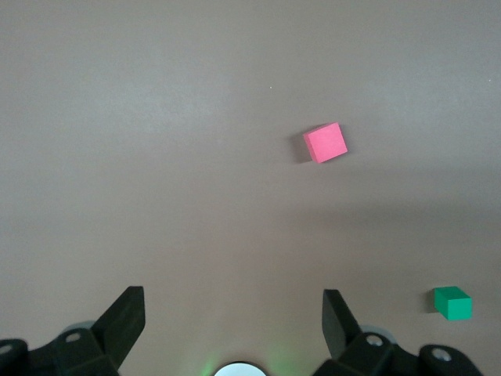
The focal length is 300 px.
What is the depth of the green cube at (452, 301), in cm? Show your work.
Real size ~ 7.4 cm
Opposite edges: (452, 286), (452, 320)
Size in pixels = 320 - 286 = 34 px
Depth = focal length * real size / size in pixels = 300 * 7.4 / 34 = 65.3 cm
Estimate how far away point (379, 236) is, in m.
0.66
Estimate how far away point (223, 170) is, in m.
0.64
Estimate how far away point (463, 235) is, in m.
0.66
